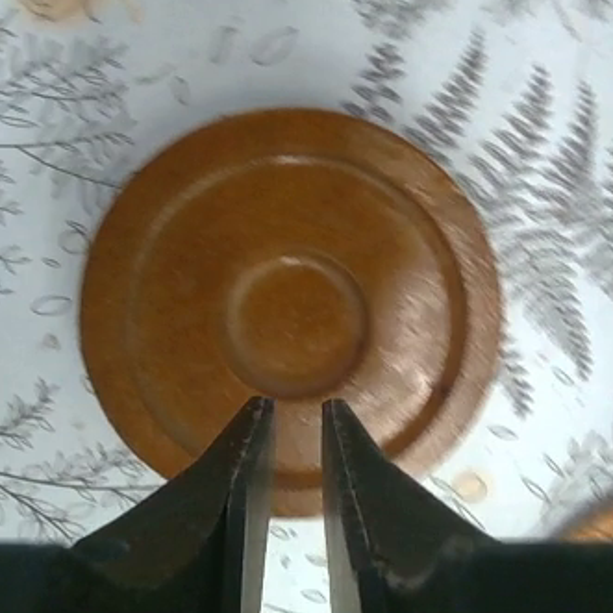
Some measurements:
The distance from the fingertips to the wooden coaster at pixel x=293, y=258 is 2.0 in.
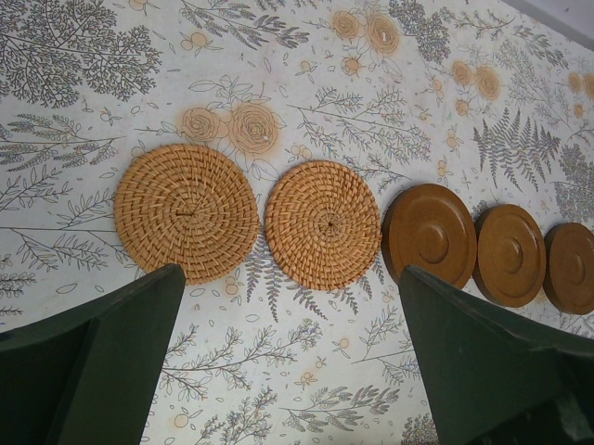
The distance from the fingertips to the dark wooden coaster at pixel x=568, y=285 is 16.3 in.
